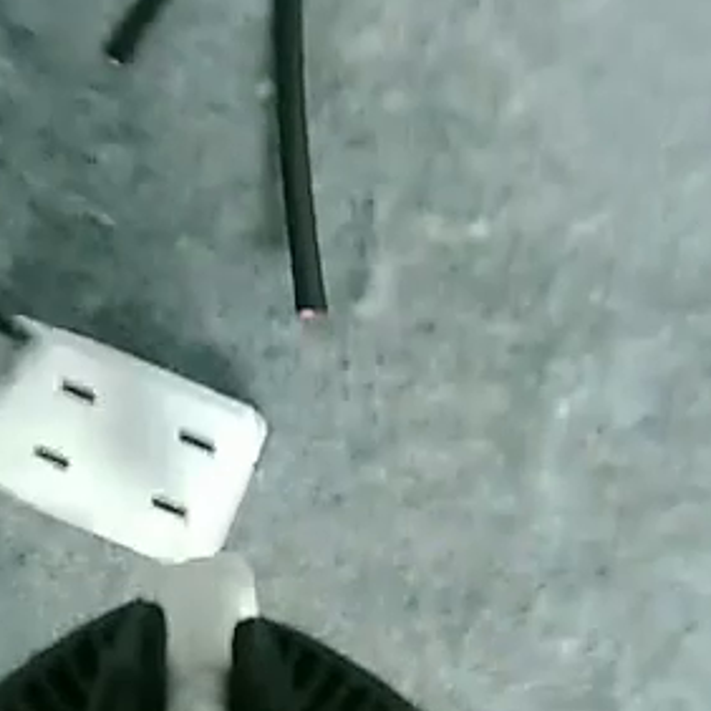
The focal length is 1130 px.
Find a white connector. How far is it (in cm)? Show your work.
Position in the image: (122, 450)
Edge pixels: (73, 523), (143, 361)
Size in pixels = sqrt((143 - 73)**2 + (523 - 361)**2) = 176 px
Actual size ~ 2.9 cm
Depth = focal length * actual size / size in pixels = 1130 * 2.9 / 176 = 18.6 cm
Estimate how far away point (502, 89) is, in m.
0.210
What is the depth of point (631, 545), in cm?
20.6
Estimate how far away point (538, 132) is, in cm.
21.0
